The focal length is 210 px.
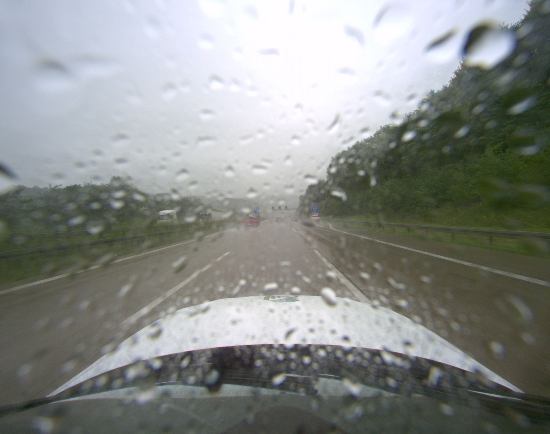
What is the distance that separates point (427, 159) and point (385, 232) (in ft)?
50.9

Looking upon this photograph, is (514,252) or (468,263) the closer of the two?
(468,263)

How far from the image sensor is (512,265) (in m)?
5.81

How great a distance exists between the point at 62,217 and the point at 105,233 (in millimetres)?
30657

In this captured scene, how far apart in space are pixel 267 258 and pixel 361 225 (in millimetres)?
21903

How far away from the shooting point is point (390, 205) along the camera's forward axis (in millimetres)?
26187

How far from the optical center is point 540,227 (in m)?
11.3

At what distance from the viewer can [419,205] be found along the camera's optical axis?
22.2m

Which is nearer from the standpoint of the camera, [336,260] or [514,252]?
[336,260]

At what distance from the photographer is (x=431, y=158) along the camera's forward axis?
2587 centimetres

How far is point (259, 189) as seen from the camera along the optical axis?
77.5 meters

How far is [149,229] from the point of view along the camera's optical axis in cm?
1276

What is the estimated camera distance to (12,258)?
603cm

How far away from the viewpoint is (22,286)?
5888 mm

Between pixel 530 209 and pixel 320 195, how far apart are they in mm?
63473

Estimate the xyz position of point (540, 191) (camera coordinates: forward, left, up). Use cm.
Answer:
(1390, -1781, 166)

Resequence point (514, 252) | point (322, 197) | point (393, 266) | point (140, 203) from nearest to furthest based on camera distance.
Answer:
point (393, 266)
point (514, 252)
point (140, 203)
point (322, 197)

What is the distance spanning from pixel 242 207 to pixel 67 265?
232 ft

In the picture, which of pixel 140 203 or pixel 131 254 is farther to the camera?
pixel 140 203

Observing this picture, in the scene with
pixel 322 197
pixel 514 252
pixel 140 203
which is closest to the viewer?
pixel 514 252

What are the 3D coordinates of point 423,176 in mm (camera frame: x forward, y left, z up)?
(24036, -17037, 4563)

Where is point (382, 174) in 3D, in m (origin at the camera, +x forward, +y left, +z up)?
(39.68, -20.33, 7.90)

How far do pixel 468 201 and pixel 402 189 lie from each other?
6.68m
